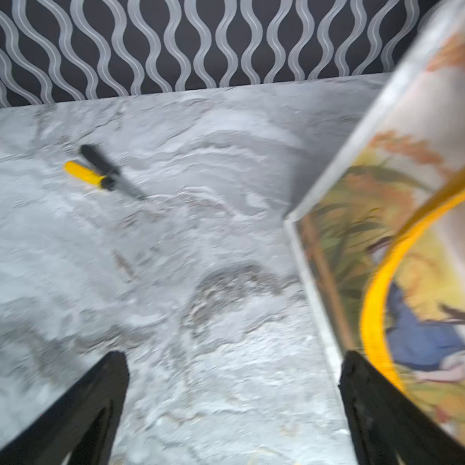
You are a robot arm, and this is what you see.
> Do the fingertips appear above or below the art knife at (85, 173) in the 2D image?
Below.
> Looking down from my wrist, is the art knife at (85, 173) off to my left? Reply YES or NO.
YES.
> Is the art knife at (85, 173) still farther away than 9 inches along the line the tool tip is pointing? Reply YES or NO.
YES.
